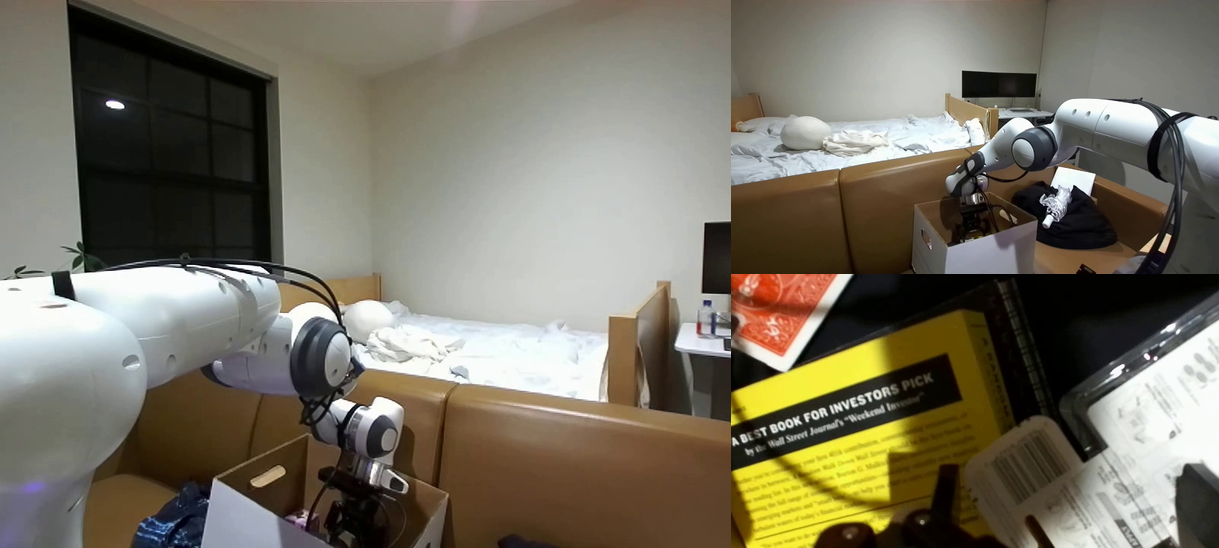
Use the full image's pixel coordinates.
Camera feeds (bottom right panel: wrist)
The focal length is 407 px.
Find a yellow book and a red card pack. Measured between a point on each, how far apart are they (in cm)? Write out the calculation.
Yellow book: pixel (843, 472), depth ≈ 18.3 cm
Red card pack: pixel (766, 289), depth ≈ 19.1 cm
Offset in the image plane ≈ 9.3 cm
Depth offset = 19.1 - 18.3 = 0.8 cm
Total distance = √(offset in the image plane² + depth offset²) = √(9.3² + 0.8²) = 9.3 cm
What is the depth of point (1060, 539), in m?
0.168
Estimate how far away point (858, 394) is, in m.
0.175
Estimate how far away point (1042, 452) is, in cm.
16.7
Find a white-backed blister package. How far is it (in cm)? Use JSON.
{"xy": [1209, 389], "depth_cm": 16.7}
